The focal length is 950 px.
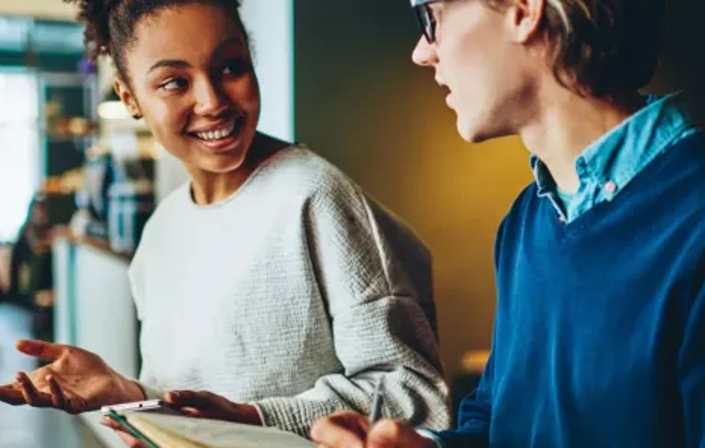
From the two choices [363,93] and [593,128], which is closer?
[593,128]

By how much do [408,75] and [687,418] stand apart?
2651mm

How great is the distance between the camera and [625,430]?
927mm

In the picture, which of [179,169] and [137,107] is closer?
[137,107]

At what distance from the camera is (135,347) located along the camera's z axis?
4797 mm

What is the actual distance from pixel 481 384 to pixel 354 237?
0.32 m

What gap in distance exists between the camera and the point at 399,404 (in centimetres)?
143

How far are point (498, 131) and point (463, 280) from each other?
2.56 meters

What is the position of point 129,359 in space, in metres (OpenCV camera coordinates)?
(-1.14, 0.69, 4.92)

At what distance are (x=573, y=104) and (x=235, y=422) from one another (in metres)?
0.57

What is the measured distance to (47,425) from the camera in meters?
6.10

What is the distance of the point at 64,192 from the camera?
41.0ft

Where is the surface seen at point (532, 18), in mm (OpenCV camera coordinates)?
(190, -216, 992)

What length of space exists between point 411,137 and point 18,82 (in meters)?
13.6

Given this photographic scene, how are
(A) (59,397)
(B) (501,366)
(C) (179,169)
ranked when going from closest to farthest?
(B) (501,366) → (A) (59,397) → (C) (179,169)

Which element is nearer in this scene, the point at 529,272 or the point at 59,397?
the point at 529,272

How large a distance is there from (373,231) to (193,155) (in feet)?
1.04

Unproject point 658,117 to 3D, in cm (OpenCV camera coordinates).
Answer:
(31, -11, 96)

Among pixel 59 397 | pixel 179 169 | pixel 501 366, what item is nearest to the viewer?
pixel 501 366

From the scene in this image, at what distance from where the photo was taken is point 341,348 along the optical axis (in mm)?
1443

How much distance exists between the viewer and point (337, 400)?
142cm

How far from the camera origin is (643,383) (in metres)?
0.90

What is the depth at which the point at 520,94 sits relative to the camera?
1024 millimetres
